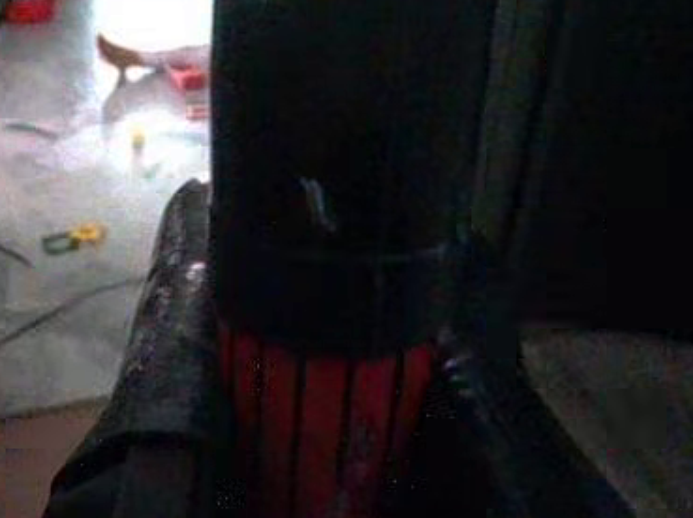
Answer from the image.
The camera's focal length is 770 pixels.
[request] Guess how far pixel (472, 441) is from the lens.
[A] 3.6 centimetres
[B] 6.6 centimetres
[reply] B
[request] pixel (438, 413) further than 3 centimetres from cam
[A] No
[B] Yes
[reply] B
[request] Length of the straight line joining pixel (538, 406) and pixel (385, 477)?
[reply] 1.6 centimetres
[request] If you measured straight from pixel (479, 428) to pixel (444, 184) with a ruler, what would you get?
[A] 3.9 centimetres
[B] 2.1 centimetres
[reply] B
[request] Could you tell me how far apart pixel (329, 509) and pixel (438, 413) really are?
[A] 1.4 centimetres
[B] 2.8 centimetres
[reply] A
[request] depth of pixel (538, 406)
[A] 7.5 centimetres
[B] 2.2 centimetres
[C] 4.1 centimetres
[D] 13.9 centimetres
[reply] A
